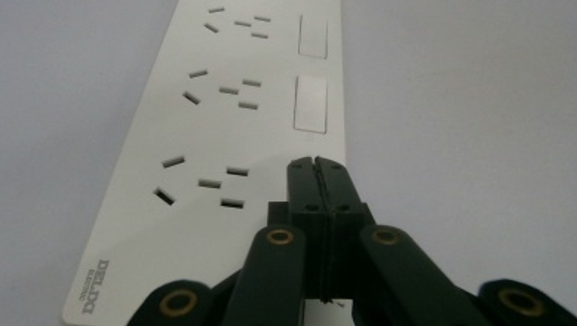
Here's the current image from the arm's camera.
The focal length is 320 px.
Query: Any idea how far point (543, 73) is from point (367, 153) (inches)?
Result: ~6.1 in.
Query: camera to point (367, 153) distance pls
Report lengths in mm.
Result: ~162 mm.
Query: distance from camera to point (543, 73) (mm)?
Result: ~219 mm.
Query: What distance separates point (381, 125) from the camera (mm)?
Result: ~173 mm.
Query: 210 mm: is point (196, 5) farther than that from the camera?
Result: No.
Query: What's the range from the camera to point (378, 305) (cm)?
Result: ~6.3 cm.
